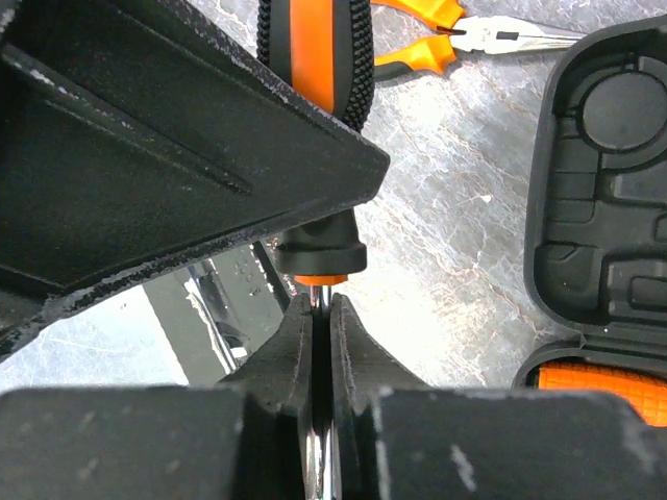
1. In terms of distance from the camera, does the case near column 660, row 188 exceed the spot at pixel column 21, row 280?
Yes.
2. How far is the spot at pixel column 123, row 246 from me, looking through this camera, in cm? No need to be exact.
9
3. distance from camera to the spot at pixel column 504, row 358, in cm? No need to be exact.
27
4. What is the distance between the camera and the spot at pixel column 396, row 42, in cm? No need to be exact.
27
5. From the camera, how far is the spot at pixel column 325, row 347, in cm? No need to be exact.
11
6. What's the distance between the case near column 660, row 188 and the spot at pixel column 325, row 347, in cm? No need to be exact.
19
